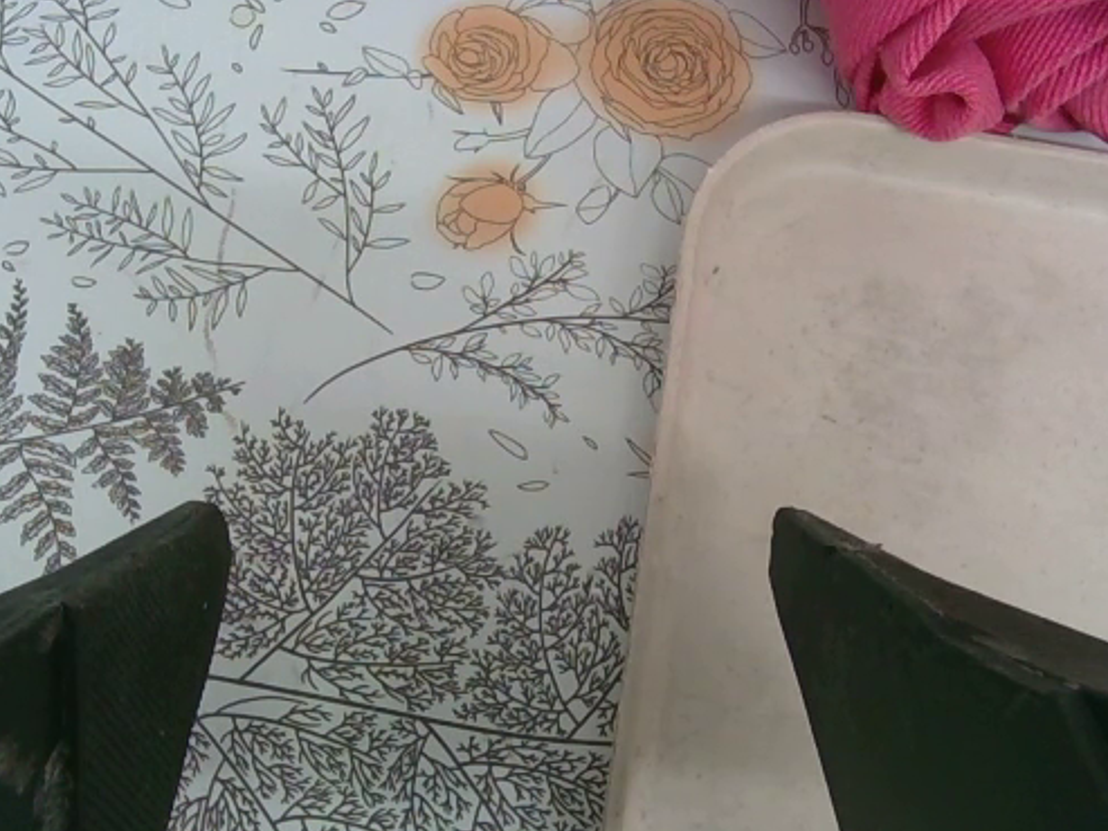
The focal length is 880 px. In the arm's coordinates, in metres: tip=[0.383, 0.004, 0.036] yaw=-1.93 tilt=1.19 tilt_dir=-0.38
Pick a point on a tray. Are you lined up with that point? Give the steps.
Tray: at (942, 349)
Spot straight below the gripper: (490, 546)
Offset right in the picture ≈ 0.093 m
Offset up in the picture ≈ 0.041 m
Picture right, in the arm's axes = (cos(yaw), sin(yaw)) = (cos(-1.93), sin(-1.93)) = (-0.352, -0.936)
Picture up, in the arm's axes = (-sin(yaw), cos(yaw)) = (0.936, -0.352)
Move = offset right · picture right + offset up · picture up = 0.093 · (-0.352, -0.936) + 0.041 · (0.936, -0.352) = (0.006, -0.101) m
Target = tip + move = (0.383, 0.004) + (0.006, -0.101) = (0.389, -0.097) m
Length of the move = √(0.006² + (-0.101)²) = 0.101 m
Lined up (within 0.02 m)? 0.101 ≥ 0.02, so no
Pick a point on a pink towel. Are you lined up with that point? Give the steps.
Pink towel: at (994, 1)
Spot straight below the gripper: (490, 546)
Offset right in the picture ≈ 0.086 m
Offset up in the picture ≈ 0.088 m
Picture right, in the arm's axes = (cos(yaw), sin(yaw)) = (cos(-1.93), sin(-1.93)) = (-0.352, -0.936)
Picture up, in the arm's axes = (-sin(yaw), cos(yaw)) = (0.936, -0.352)
Move = offset right · picture right + offset up · picture up = 0.086 · (-0.352, -0.936) + 0.088 · (0.936, -0.352) = (0.052, -0.111) m
Target = tip + move = (0.383, 0.004) + (0.052, -0.111) = (0.435, -0.107) m
Length of the move = √(0.052² + (-0.111)²) = 0.123 m
Lined up (within 0.02 m)? 0.123 ≥ 0.02, so no
